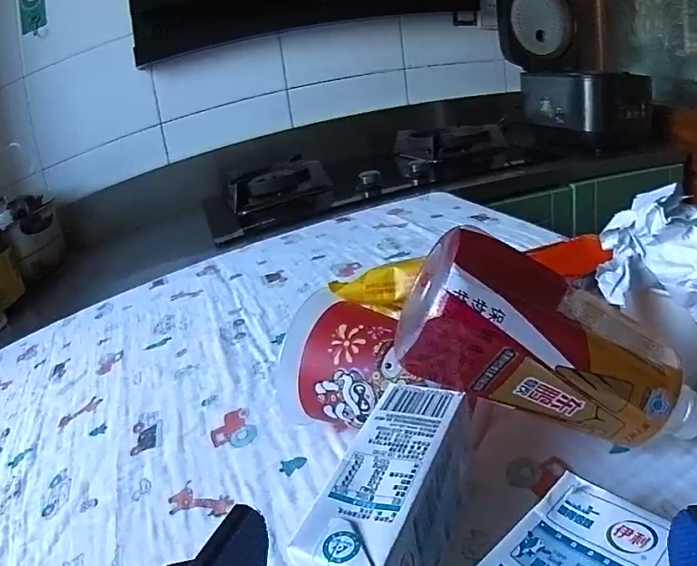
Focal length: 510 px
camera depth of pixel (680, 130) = 110.6cm
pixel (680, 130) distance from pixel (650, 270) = 117.5cm
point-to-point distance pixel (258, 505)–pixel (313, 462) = 4.6cm
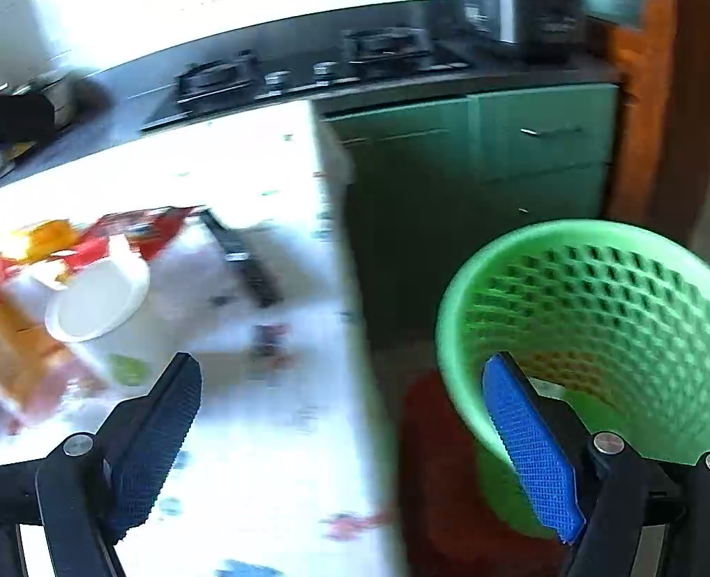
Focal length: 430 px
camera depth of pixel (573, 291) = 40.1cm
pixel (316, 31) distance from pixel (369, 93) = 52.2cm
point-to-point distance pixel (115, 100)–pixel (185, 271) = 112.5cm
